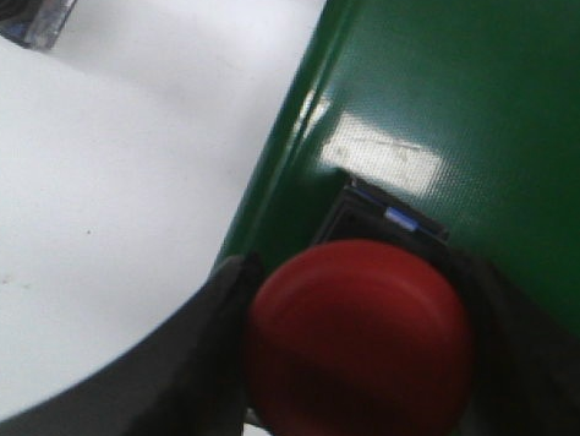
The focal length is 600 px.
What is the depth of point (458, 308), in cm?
10.6
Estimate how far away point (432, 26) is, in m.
0.172
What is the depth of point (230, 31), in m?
0.235
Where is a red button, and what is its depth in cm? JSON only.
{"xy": [360, 339], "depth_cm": 10.1}
